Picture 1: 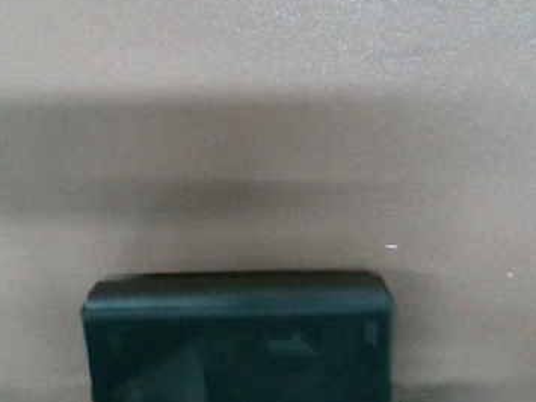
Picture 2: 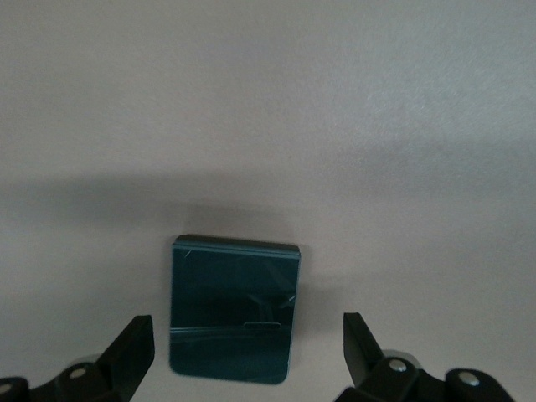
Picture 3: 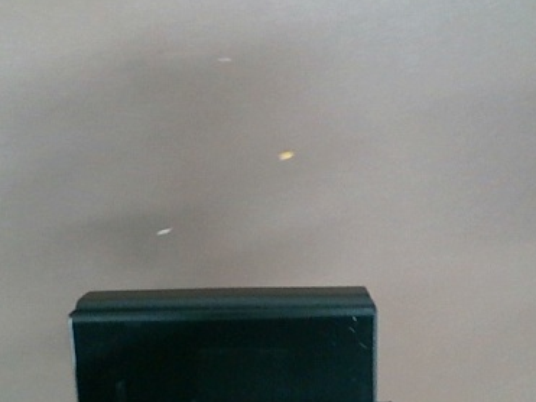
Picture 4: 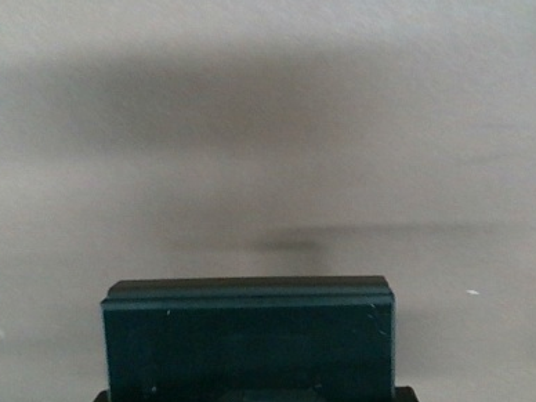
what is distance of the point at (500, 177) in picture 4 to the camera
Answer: 167 mm
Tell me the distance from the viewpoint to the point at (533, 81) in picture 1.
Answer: 132 mm
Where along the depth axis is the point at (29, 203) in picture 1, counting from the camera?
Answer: 144 mm
